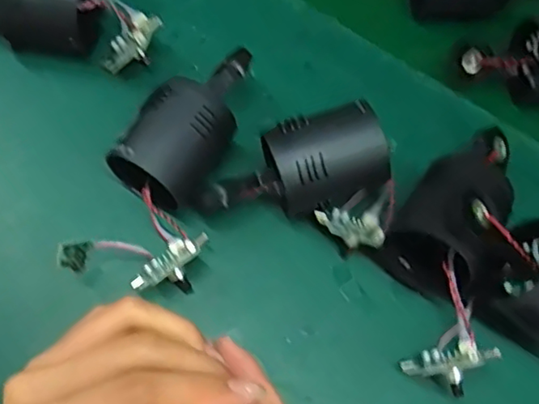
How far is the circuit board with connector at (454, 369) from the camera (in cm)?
33.7
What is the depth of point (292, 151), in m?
0.336
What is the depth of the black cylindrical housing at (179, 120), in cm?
37.5
